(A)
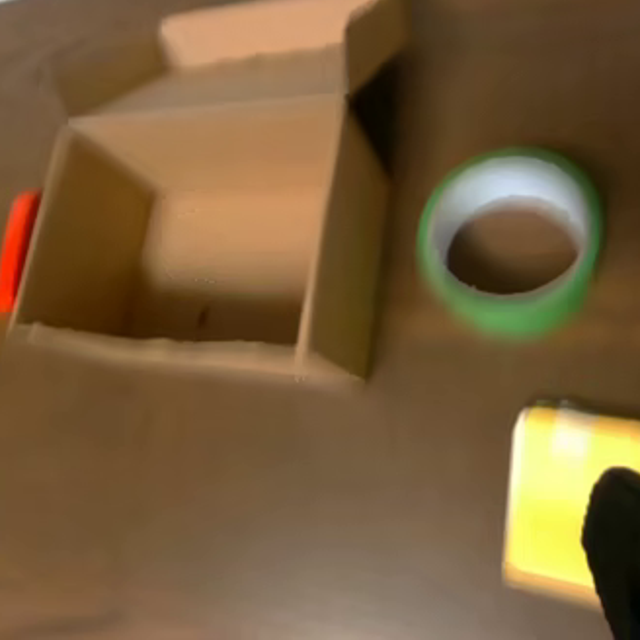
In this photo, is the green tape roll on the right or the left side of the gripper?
right

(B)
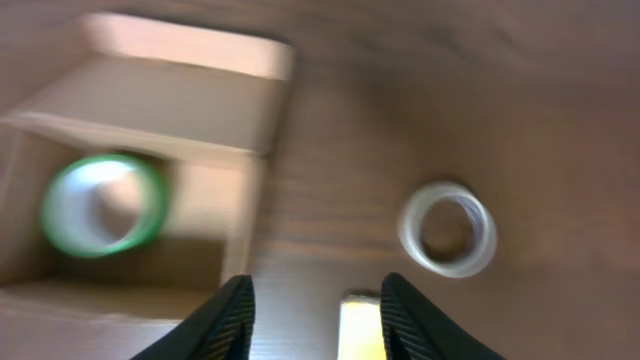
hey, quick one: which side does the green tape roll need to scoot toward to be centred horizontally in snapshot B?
right

